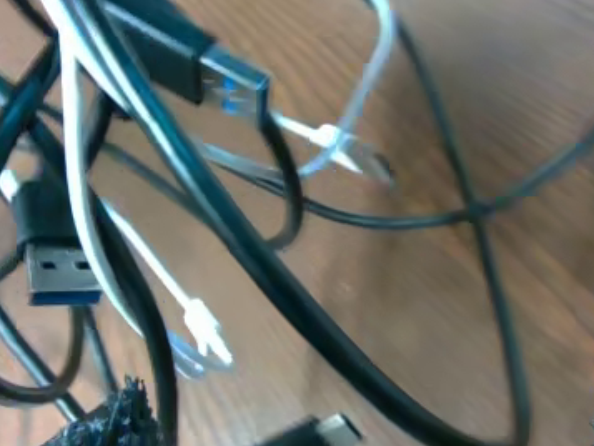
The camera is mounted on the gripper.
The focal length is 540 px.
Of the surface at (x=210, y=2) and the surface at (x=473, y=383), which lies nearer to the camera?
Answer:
the surface at (x=473, y=383)
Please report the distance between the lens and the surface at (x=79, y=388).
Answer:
32.5cm
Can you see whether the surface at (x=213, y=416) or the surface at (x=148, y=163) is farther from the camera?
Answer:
the surface at (x=148, y=163)
